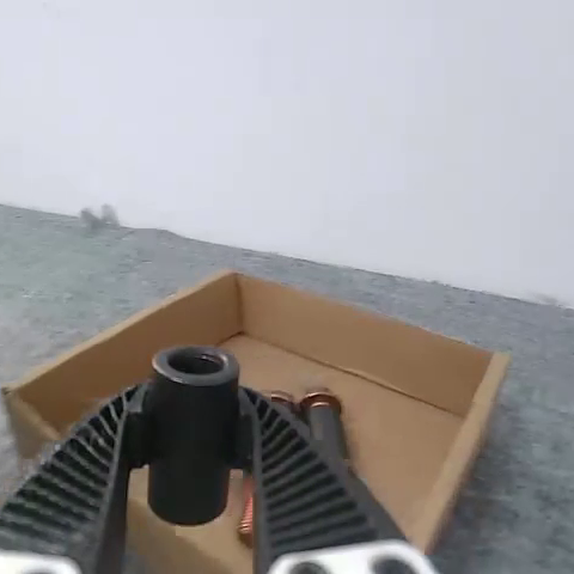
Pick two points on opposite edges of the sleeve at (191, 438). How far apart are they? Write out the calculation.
Real size ≈ 3.7 cm
Endpoints: (191, 346), (191, 525)
Apparent size = 525 − 346 = 179 px
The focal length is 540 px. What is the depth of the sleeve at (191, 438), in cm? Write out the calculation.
Distance from the camera = focal length × real size ÷ apparent size = 540 × 3.7 ÷ 179 = 11.2 cm
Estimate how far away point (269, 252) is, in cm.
43.2
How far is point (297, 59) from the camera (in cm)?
36.9
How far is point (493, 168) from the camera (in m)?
0.343
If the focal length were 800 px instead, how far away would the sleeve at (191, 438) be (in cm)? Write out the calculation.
Distance from the camera = focal length × real size ÷ apparent size = 800 × 3.7 ÷ 179 = 16.5 cm
